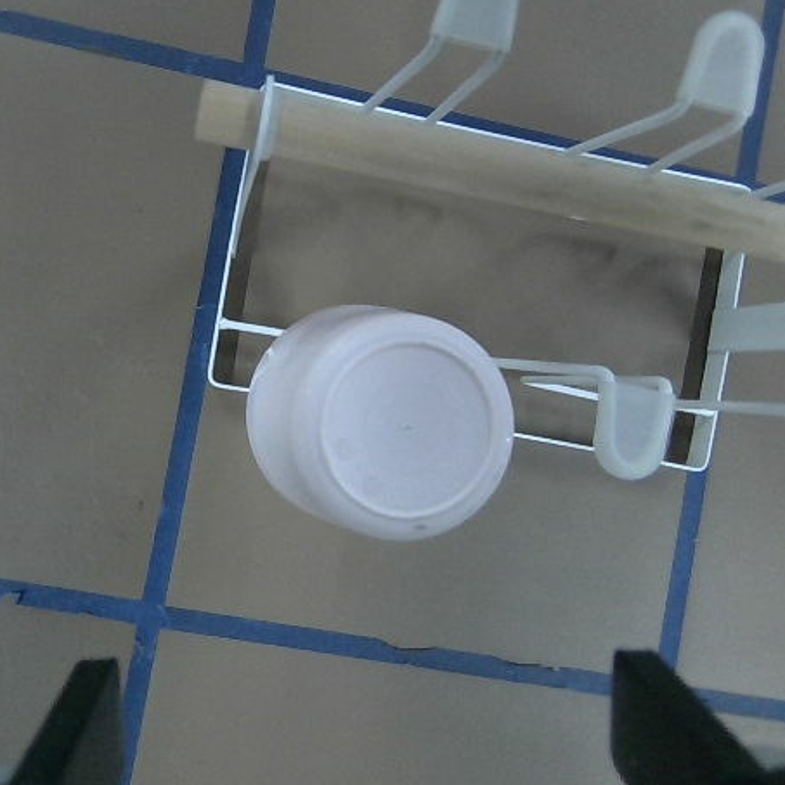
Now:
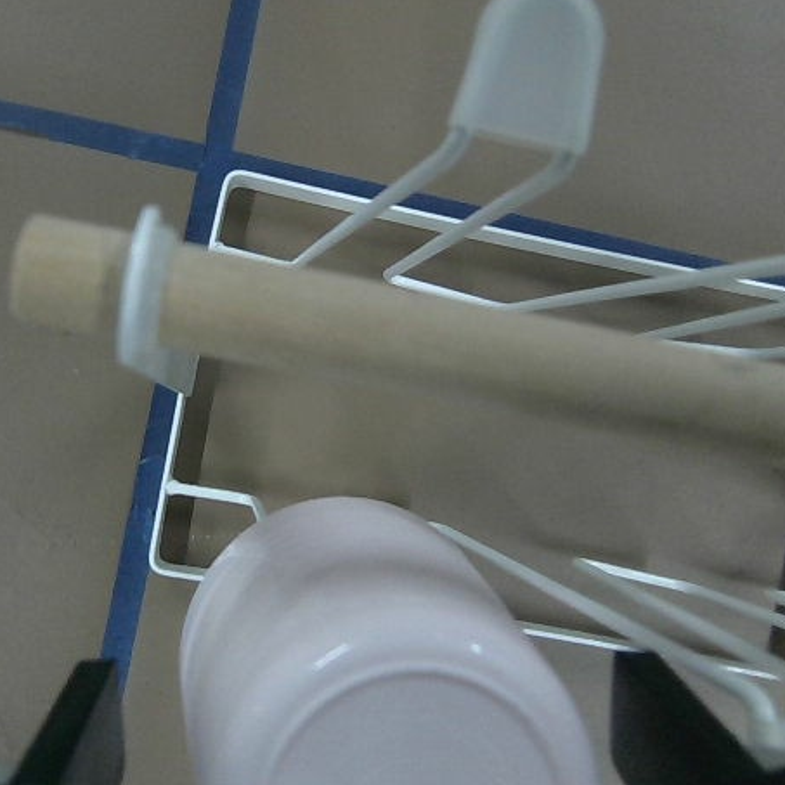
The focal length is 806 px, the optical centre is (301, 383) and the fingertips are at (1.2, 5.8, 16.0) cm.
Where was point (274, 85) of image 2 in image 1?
[296, 16]
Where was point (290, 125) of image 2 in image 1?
[308, 47]
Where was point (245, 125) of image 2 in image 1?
[273, 47]
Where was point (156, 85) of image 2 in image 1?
[205, 17]
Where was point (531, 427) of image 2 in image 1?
[490, 278]
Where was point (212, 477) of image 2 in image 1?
[251, 319]
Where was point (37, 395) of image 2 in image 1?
[118, 258]
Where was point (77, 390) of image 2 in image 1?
[148, 256]
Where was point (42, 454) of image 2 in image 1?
[124, 303]
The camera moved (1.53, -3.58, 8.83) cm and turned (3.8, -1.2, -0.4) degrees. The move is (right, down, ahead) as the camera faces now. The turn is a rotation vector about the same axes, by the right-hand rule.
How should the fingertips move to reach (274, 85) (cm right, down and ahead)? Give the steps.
Same point in image 1: (296, 16)
Lens distortion: small
Without the rotation = (296, 16) rotated by (-3.8, 1.2, 0.4) degrees = (315, 79)
Parallax in x = 315 - 274 = 41 px
Pixels from centre = 315 - 301 = 14 px
Depth = (focal length * move right - pixels from centre * move ahead) / parallax = (806 * 1.53 - 14 * 8.83) / 41 = (1233.18 - 123.62) / 41 = 1109.56 / 41 = 27.1 cm
Right of the camera = (x - centre x) * depth / focal length = (274 - 301) * 27.1 / 806 = -0.9 cm
Down from the camera = (y - centre y) * depth / focal length = (85 - 383) * 27.1 / 806 = -10.0 cm
Offset = (right, down, depth) - fingertips = (-0.9, -10.0, 27.1) - (1.2, 5.8, 16.0) = (-2.1, -15.8, 11.1) cm
Would closing now pinch that exact spot? no
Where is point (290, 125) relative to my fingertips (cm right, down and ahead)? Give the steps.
Same point in image 1: (308, 47)
Lens distortion: small
Without the rotation = (308, 47) rotated by (-3.8, 1.2, 0.4) degrees = (327, 108)
Parallax in x = 327 - 290 = 37 px
Pixels from centre = 327 - 301 = 26 px
Depth = (focal length * move right - pixels from centre * move ahead) / parallax = (806 * 1.53 - 26 * 8.83) / 37 = (1233.18 - 229.58) / 37 = 1003.6 / 37 = 27.1 cm
Right of the camera = (x - centre x) * depth / focal length = (290 - 301) * 27.1 / 806 = -0.4 cm
Down from the camera = (y - centre y) * depth / focal length = (125 - 383) * 27.1 / 806 = -8.7 cm
Offset = (right, down, depth) - fingertips = (-0.4, -8.7, 27.1) - (1.2, 5.8, 16.0) = (-1.6, -14.5, 11.1) cm
Would closing now pinch that exact spot? no
